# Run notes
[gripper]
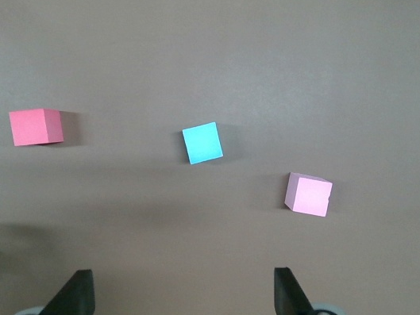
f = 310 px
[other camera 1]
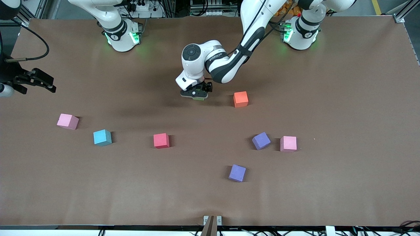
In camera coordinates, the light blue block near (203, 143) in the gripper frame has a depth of 20.6 inches.
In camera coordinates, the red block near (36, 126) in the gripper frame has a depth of 20.0 inches.
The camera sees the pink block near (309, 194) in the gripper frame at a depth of 21.1 inches.
